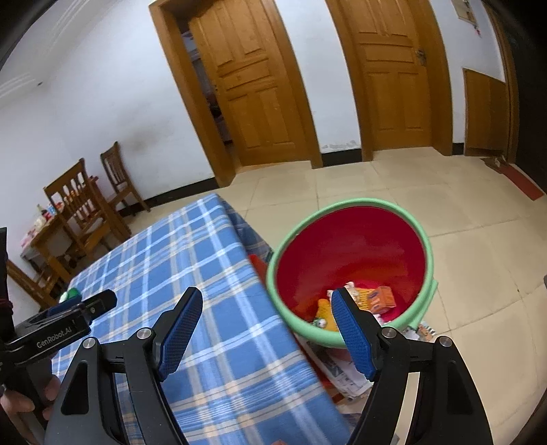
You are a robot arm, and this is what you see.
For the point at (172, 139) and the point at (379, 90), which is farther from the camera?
The point at (172, 139) is farther.
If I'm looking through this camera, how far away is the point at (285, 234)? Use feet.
Maybe 3.9 feet.
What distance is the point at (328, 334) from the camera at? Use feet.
The camera is 0.7 feet from the point at (328, 334).
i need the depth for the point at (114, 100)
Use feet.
It's 4.5 feet away.
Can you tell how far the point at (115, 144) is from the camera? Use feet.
5.4 feet.
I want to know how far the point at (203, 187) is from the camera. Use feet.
Close to 6.6 feet.
